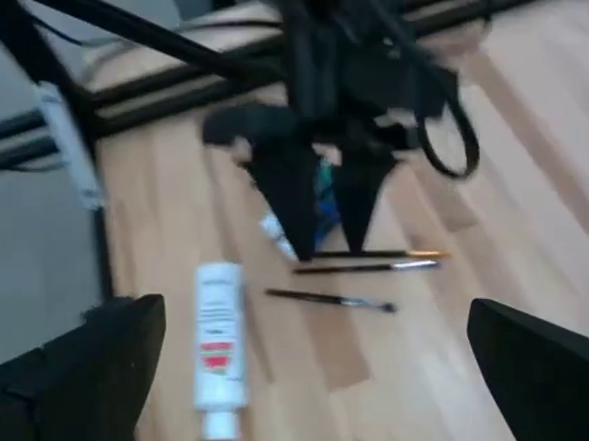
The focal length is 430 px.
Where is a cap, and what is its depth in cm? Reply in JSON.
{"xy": [220, 420], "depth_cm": 37.2}
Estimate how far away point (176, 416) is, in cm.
41.4
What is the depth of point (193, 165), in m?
0.55
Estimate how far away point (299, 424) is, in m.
0.40
